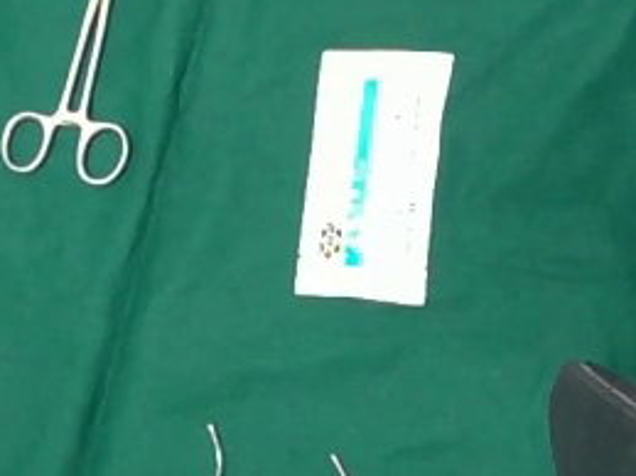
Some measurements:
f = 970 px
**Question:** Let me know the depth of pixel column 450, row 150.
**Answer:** About 35.5 cm.

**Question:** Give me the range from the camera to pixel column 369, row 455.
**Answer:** Close to 34.4 cm.

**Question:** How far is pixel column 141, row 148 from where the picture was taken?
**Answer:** It's 38.1 cm away.

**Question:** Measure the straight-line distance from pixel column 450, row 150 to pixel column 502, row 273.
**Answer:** It's about 4.8 cm.

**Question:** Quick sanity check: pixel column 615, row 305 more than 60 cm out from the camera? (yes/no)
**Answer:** No

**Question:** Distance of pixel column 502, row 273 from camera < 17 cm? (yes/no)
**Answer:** No

